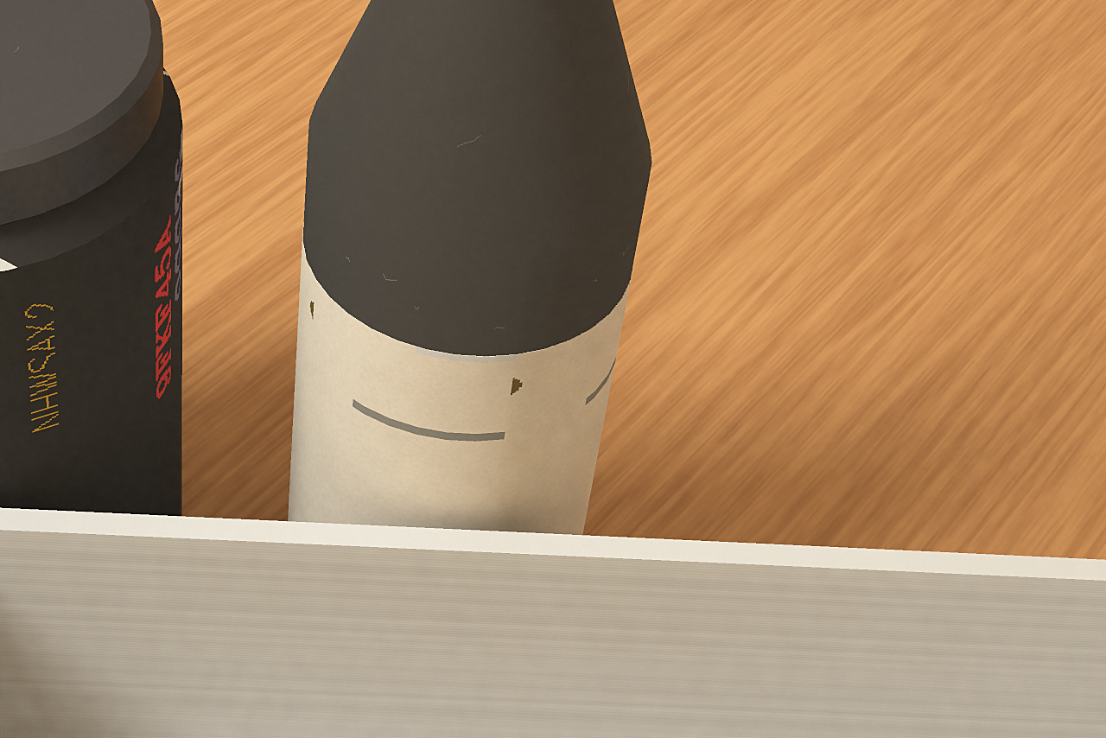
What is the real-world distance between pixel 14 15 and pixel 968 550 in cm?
25.6

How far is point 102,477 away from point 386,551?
57mm

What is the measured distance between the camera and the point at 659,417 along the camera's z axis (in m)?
0.540

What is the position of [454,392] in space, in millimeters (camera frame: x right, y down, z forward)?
(-17, 4, 387)

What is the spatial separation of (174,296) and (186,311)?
0.443 feet

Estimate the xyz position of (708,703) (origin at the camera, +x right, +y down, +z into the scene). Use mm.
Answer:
(31, 66, 437)

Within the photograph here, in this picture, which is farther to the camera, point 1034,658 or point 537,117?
point 1034,658

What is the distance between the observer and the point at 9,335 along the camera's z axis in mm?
376

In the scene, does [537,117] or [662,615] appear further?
[662,615]

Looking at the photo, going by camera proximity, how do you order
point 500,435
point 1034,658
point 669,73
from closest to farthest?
point 500,435 → point 1034,658 → point 669,73

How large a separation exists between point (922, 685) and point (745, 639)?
39 mm

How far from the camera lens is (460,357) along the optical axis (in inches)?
15.00

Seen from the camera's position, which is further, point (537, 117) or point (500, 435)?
point (500, 435)

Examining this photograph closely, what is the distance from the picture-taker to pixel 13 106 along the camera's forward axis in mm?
365

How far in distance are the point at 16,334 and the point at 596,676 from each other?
0.130 m

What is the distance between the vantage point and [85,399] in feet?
1.302

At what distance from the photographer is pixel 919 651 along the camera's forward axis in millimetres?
428

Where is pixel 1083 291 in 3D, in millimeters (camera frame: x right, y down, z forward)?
(142, -21, 594)

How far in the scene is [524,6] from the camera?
34.9cm

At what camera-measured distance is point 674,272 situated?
0.580 m

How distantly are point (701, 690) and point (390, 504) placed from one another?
0.074 metres

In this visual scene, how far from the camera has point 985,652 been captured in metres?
0.429

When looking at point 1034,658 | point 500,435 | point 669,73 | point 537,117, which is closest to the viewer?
point 537,117
